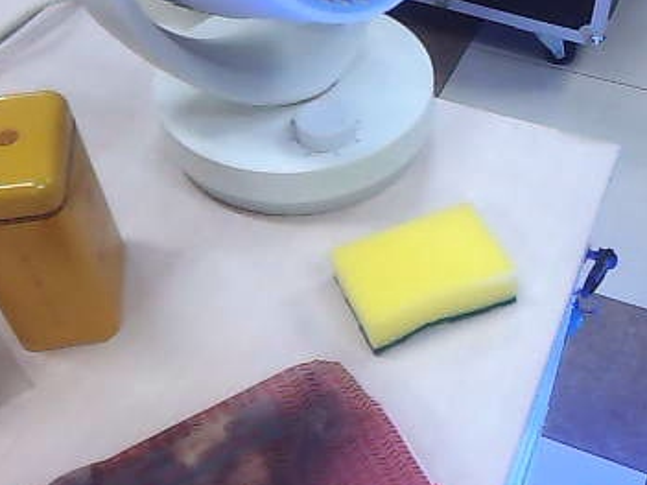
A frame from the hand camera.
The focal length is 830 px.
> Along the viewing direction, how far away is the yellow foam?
20.6 inches.
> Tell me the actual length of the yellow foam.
4.1 inches.
